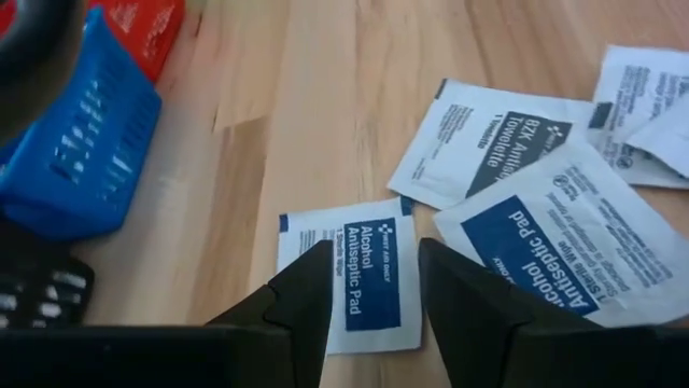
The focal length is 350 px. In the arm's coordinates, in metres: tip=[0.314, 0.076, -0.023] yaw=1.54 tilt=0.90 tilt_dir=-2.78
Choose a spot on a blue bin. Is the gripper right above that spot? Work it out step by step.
Blue bin: pixel (72, 162)
Going straight down, the gripper lands at: (400, 273)
Offset right in the picture: about -0.150 m
Offset up in the picture: about 0.061 m
Picture right, in the arm's axes = (cos(yaw), sin(yaw)) = (cos(1.54), sin(1.54)) = (0.031, 1.000)
Picture up, in the arm's axes = (-sin(yaw), cos(yaw)) = (-1.000, 0.031)
Move = offset right * picture right + offset up * picture up = -0.150 * (0.031, 1.000) + 0.061 * (-1.000, 0.031) = (-0.066, -0.148) m
Goal = tip + move = (0.314, 0.076) + (-0.066, -0.148) = (0.248, -0.072) m
Distance to move = sqrt((-0.066)^2 + (-0.148)^2) = 0.162 m
Lined up (within 0.02 m)? 0.162 >= 0.02, so no
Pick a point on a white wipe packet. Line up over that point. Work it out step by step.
White wipe packet: pixel (369, 227)
Going straight down, the gripper lands at: (400, 273)
Offset right in the picture: about -0.011 m
Offset up in the picture: about 0.020 m
Picture right, in the arm's axes = (cos(yaw), sin(yaw)) = (cos(1.54), sin(1.54)) = (0.031, 1.000)
Picture up, in the arm's axes = (-sin(yaw), cos(yaw)) = (-1.000, 0.031)
Move = offset right * picture right + offset up * picture up = -0.011 * (0.031, 1.000) + 0.020 * (-1.000, 0.031) = (-0.020, -0.010) m
Goal = tip + move = (0.314, 0.076) + (-0.020, -0.010) = (0.294, 0.066) m
Distance to move = sqrt((-0.020)^2 + (-0.010)^2) = 0.022 m
Lined up to begin with (within 0.02 m)? 0.022 >= 0.02, so no
